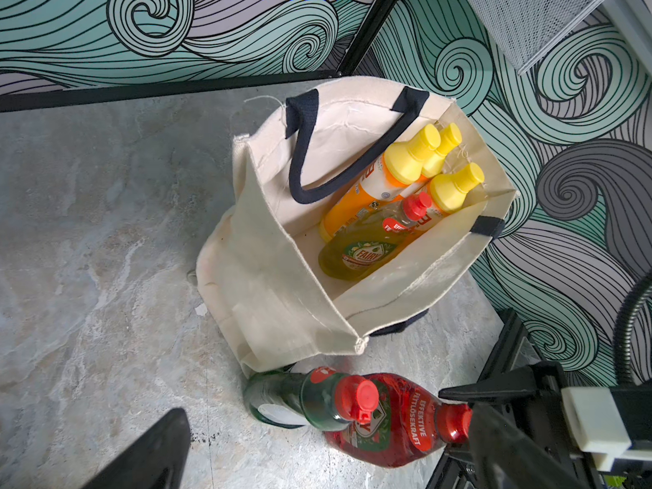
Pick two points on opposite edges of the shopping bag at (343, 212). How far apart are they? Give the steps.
True size ≈ 41.1 cm
Edge pixels: (205, 303), (474, 127)
Size in pixels = sqrt((474 - 205)^2 + (303 - 127)^2) = 321 px
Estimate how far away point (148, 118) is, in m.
0.421
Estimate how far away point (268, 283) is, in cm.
22.1
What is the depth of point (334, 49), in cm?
68.7
